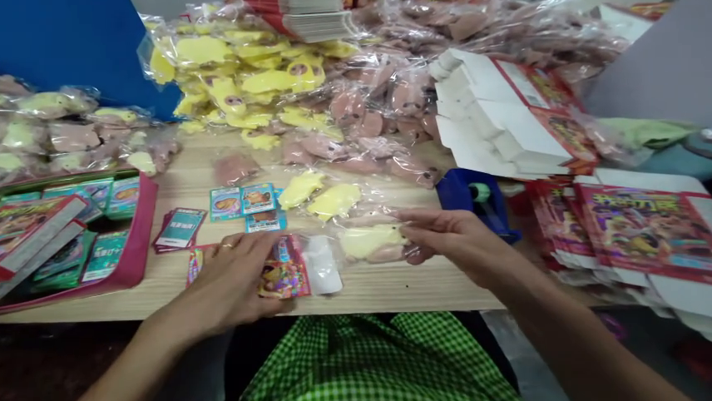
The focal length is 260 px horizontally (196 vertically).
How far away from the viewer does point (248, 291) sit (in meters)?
0.273

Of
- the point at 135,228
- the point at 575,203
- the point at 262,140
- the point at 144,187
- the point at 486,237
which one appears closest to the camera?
the point at 486,237

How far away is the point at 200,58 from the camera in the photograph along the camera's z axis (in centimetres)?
39.4

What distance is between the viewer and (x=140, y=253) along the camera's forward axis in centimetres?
33.3

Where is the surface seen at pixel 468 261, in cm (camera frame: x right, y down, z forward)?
(9.8, 7.1, 28.3)

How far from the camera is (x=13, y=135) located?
1.182 feet

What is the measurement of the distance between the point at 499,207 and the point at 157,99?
0.707m

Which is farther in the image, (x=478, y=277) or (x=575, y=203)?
(x=575, y=203)

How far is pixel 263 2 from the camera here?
1.272ft

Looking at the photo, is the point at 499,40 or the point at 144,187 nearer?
the point at 144,187

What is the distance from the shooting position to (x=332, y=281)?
14.41 inches

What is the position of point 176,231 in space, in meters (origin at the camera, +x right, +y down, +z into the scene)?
(-0.286, 0.070, 0.380)

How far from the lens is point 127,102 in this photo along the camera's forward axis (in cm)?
45.0

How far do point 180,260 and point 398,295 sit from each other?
1.020 ft

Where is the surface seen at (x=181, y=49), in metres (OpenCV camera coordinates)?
(-0.313, -0.364, 0.376)

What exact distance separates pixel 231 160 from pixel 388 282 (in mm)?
389

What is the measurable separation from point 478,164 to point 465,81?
0.213 meters

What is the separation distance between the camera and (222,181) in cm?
45.5

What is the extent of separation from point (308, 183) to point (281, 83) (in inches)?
11.21

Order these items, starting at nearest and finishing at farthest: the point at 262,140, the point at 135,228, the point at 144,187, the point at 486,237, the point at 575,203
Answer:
the point at 486,237, the point at 135,228, the point at 144,187, the point at 575,203, the point at 262,140

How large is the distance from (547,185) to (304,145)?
0.404 m

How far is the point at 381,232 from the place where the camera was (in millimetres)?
338

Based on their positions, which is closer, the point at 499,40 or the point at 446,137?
the point at 446,137
